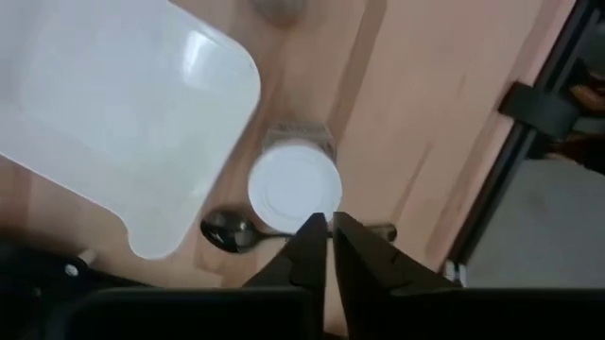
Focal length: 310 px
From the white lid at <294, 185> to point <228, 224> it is 13.9 cm.
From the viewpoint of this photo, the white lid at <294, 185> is 14.5 cm away.
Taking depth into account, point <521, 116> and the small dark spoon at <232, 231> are 24.9 cm apart.
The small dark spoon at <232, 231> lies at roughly 26.4 cm from the camera.
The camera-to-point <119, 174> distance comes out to 23.5 cm.
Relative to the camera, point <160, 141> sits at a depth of 24.6 cm.
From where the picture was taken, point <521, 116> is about 23.2 cm away.
